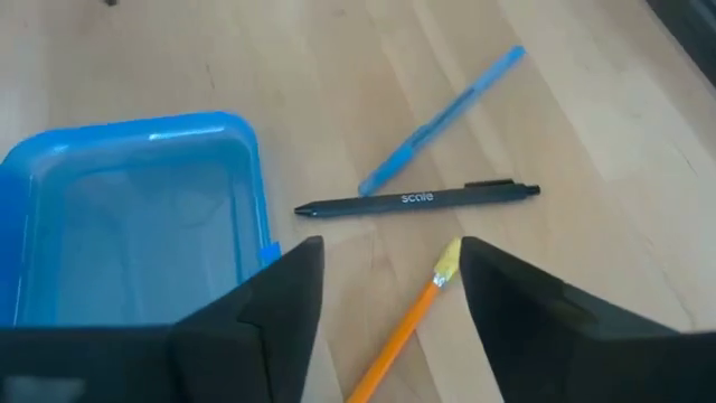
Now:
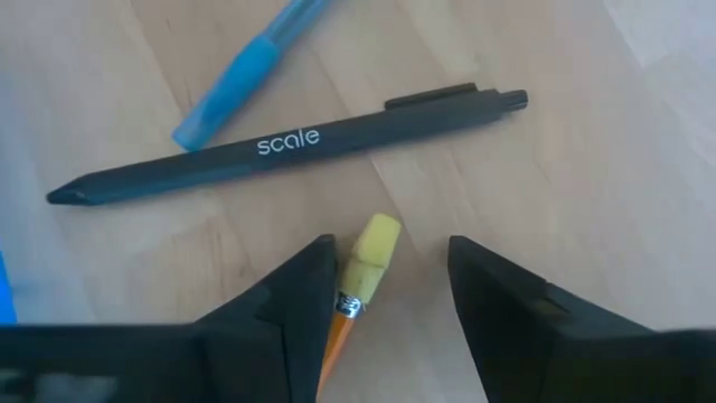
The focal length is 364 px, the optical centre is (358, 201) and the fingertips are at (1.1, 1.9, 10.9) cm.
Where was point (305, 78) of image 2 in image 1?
[424, 167]
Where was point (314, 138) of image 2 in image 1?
[430, 197]
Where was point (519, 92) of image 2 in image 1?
[536, 186]
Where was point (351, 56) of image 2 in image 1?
[448, 158]
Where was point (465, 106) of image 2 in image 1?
[506, 190]
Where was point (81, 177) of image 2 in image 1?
[311, 202]
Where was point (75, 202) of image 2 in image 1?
[309, 214]
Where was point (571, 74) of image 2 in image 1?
[565, 180]
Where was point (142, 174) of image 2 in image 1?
[343, 204]
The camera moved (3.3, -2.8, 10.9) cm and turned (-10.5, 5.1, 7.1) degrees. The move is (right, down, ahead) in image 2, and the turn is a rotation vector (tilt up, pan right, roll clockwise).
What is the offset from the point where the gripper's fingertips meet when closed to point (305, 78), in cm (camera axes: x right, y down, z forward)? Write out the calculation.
Same point in image 1: (424, 167)
Lens distortion: small
Corrected for the turn = (424, 167) rotated by (10.5, -5.1, -7.1) degrees = (384, 92)
Parallax in x = 384 - 305 = 79 px
Pixels from centre = 384 - 358 = 26 px
Depth = (focal length * move right - pixels from centre * move ahead) / parallax = (364 * 3.3 - 26 * 10.9) / 79 = (1201.2 - 283.4) / 79 = 917.8 / 79 = 11.6 cm
Right of the camera = (x - centre x) * depth / focal length = (305 - 358) * 11.6 / 364 = -1.7 cm
Down from the camera = (y - centre y) * depth / focal length = (78 - 201) * 11.6 / 364 = -3.9 cm
Offset = (right, down, depth) - fingertips = (-1.7, -3.9, 11.6) - (1.1, 1.9, 10.9) = (-2.8, -5.8, 0.7) cm
Would closing now pinch that exact spot? no
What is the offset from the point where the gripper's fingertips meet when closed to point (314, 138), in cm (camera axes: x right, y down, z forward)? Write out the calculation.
Same point in image 1: (430, 197)
Lens distortion: small
Corrected for the turn = (430, 197) rotated by (10.5, -5.1, -7.1) degrees = (393, 123)
Parallax in x = 393 - 314 = 79 px
Pixels from centre = 393 - 358 = 35 px
Depth = (focal length * move right - pixels from centre * move ahead) / parallax = (364 * 3.3 - 35 * 10.9) / 79 = (1201.2 - 381.5) / 79 = 819.7 / 79 = 10.4 cm
Right of the camera = (x - centre x) * depth / focal length = (314 - 358) * 10.4 / 364 = -1.3 cm
Down from the camera = (y - centre y) * depth / focal length = (138 - 201) * 10.4 / 364 = -1.8 cm
Offset = (right, down, depth) - fingertips = (-1.3, -1.8, 10.4) - (1.1, 1.9, 10.9) = (-2.4, -3.7, -0.5) cm
Would closing now pinch that exact spot? no
